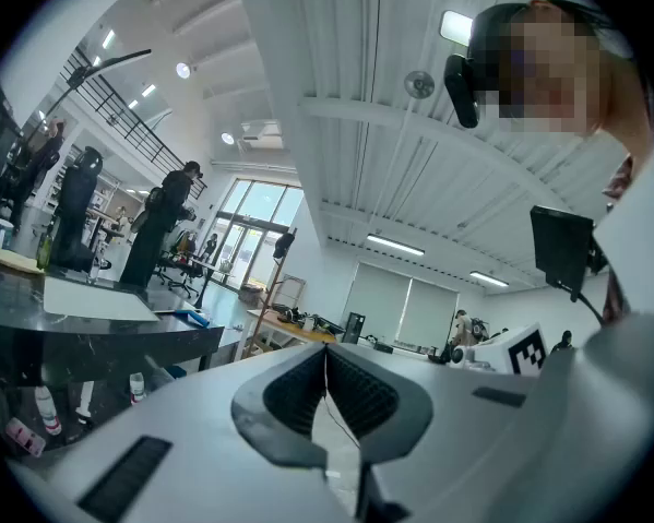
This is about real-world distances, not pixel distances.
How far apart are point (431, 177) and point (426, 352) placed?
15.625 feet

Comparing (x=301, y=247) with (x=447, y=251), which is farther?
(x=301, y=247)

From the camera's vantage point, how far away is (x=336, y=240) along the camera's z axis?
4887 mm

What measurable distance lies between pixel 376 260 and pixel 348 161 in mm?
3260

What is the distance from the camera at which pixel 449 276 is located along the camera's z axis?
453.3 centimetres

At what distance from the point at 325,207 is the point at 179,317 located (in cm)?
286.6

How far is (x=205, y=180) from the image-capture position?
571.6 cm

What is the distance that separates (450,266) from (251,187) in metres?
7.382

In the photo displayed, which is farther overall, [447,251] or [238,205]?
[238,205]

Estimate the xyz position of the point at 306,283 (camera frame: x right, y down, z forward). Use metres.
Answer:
(-0.591, 0.626, 4.659)

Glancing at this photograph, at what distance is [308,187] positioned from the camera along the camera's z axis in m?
2.458

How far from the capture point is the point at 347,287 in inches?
181.08

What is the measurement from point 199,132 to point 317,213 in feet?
20.648

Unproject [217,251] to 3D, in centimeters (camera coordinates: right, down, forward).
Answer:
(-391.6, -35.0, 529.1)

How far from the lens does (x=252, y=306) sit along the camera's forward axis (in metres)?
4.155

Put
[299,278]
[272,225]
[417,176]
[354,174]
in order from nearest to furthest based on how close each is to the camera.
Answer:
1. [417,176]
2. [354,174]
3. [299,278]
4. [272,225]

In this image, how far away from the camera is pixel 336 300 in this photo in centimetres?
450.8

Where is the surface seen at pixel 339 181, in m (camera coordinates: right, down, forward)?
(0.191, -1.252, 2.437)

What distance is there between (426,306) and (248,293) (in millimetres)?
5299

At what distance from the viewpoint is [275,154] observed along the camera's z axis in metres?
5.380

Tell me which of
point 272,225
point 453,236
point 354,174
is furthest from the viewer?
point 272,225

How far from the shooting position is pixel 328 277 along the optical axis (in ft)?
15.369

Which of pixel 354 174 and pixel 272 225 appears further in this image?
pixel 272 225
